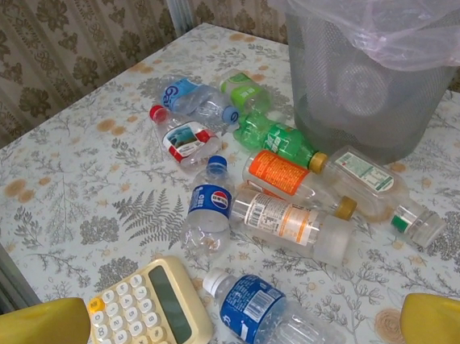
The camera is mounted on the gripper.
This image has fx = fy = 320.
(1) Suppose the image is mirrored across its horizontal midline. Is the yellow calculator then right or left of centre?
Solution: left
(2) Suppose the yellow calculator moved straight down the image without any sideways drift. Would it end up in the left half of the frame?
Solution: yes
